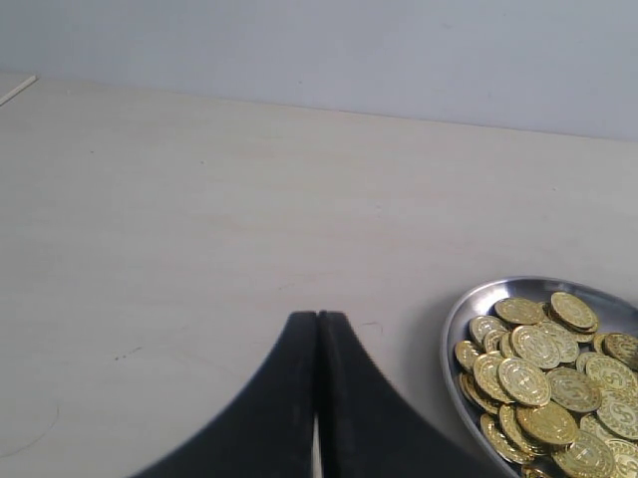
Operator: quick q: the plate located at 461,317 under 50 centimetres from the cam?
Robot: Yep
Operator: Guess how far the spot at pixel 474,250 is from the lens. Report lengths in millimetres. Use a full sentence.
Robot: In camera coordinates, the spot at pixel 474,250 has a depth of 432 millimetres.
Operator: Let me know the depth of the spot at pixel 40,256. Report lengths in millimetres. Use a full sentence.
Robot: The z-distance from the camera to the spot at pixel 40,256 is 370 millimetres.
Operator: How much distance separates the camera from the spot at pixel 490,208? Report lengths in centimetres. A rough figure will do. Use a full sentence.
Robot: Along the camera's viewing axis, the spot at pixel 490,208 is 49 centimetres out.
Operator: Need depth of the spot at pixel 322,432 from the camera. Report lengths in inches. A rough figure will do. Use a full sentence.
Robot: In camera coordinates, the spot at pixel 322,432 has a depth of 4 inches.
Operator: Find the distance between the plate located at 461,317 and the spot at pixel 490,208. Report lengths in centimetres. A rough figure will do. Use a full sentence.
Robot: The real-world distance between the plate located at 461,317 and the spot at pixel 490,208 is approximately 18 centimetres.
